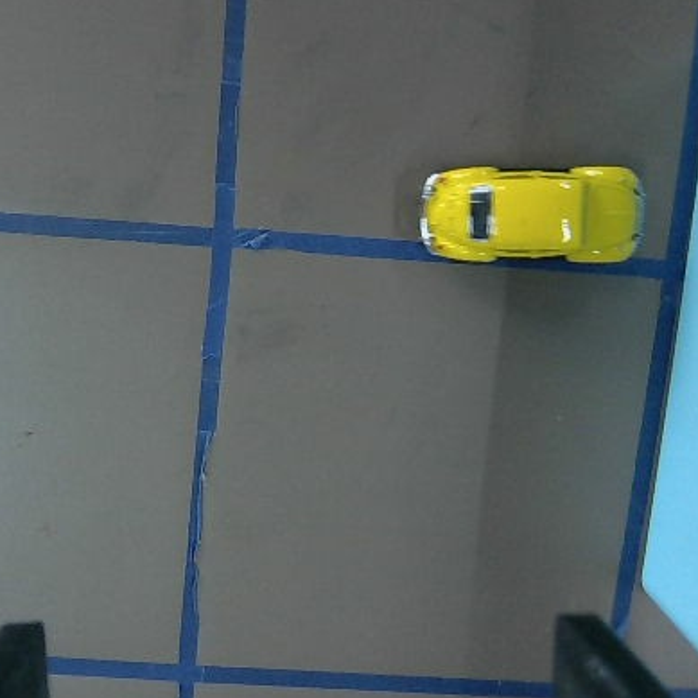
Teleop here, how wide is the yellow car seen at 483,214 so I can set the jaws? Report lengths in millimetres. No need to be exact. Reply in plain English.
From the image, the width of the yellow car seen at 483,214 is estimated at 41 mm.

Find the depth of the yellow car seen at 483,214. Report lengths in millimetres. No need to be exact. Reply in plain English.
Judging by eye, the yellow car seen at 483,214 is 397 mm from the camera.

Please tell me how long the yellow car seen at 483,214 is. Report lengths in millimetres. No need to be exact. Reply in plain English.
Physically, the yellow car seen at 483,214 is about 104 mm in length.

